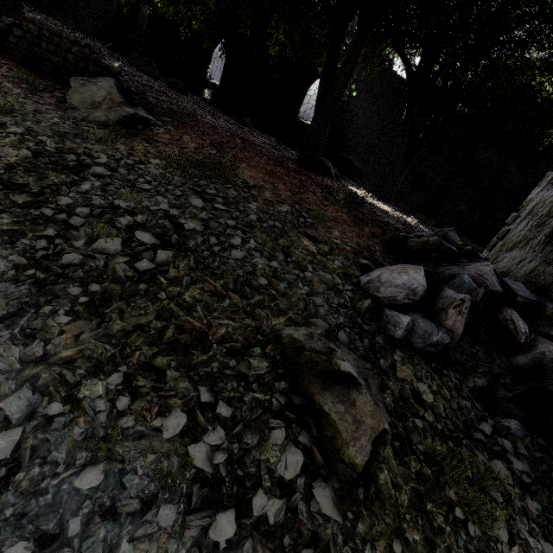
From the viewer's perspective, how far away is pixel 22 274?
7.92ft

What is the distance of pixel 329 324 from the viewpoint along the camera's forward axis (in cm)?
331

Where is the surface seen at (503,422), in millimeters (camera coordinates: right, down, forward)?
(2539, 1640, 3096)

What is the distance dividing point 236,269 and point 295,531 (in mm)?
2485

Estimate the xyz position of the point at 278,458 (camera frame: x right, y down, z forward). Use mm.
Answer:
(16, 1355, 2061)

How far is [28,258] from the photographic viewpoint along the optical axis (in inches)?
100

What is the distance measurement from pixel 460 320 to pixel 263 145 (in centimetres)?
680

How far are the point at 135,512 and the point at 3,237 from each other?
2.64 meters

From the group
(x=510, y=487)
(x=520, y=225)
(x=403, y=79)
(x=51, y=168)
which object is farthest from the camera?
(x=403, y=79)

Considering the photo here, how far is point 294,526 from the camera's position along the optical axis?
70.8 inches

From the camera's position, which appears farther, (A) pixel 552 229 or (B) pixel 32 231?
(A) pixel 552 229

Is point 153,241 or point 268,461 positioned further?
point 153,241

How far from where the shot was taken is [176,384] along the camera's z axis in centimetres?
219

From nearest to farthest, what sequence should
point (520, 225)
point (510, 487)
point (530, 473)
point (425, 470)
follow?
point (425, 470) → point (510, 487) → point (530, 473) → point (520, 225)

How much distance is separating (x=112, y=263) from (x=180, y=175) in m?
2.39

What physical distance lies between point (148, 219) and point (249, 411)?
2.62 metres

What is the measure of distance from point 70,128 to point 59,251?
3.21 metres

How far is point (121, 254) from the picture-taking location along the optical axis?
2.96 metres

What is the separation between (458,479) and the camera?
244 centimetres

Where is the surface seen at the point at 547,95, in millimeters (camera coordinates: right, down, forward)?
(10639, -7109, 10859)

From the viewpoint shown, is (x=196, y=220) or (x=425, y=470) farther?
(x=196, y=220)

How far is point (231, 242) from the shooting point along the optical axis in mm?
3770

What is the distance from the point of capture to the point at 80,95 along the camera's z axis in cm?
511
